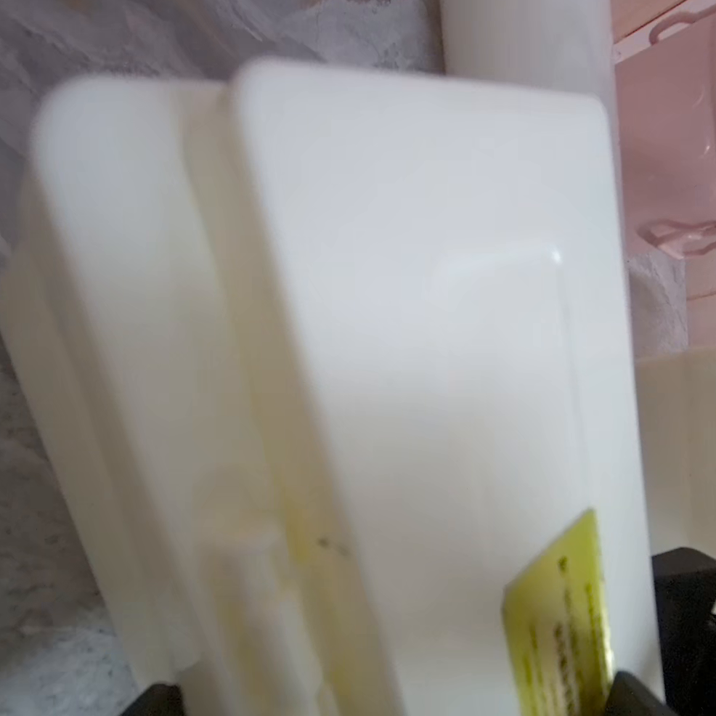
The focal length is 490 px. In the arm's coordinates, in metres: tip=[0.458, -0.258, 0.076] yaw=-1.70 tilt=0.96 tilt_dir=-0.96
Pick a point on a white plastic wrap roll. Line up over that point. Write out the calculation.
White plastic wrap roll: pixel (527, 28)
Spot straight below the gripper: (232, 632)
Error right in the image: about 0.090 m
Error up in the image: about 0.203 m
Image right, in the arm's axes = (cos(yaw), sin(yaw)) = (cos(-1.70), sin(-1.70)) = (-0.129, -0.992)
Image up, in the arm's axes = (-sin(yaw), cos(yaw)) = (0.992, -0.129)
Move = error right * image right + error up * image up = 0.090 * (-0.129, -0.992) + 0.203 * (0.992, -0.129) = (0.190, -0.115) m
New position = tip + move = (0.458, -0.258) + (0.190, -0.115) = (0.648, -0.373) m
Length of the move = sqrt(0.190^2 + (-0.115)^2) = 0.222 m
Lined up to begin with (within 0.02 m)? 0.222 >= 0.02, so no
